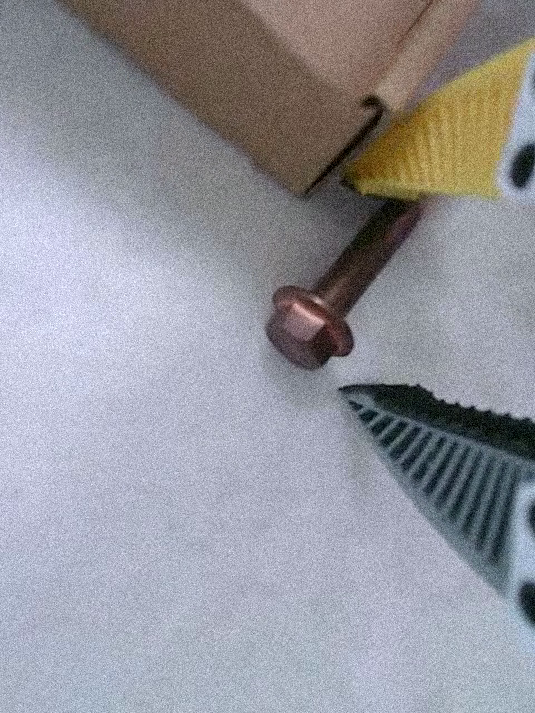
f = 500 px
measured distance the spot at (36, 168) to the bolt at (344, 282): 71 mm
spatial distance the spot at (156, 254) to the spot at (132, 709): 94 mm
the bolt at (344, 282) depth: 114 mm
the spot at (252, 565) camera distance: 110 mm
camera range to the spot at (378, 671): 114 mm
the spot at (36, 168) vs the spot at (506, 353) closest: The spot at (36, 168)
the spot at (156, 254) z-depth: 113 mm
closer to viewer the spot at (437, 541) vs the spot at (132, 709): The spot at (132, 709)
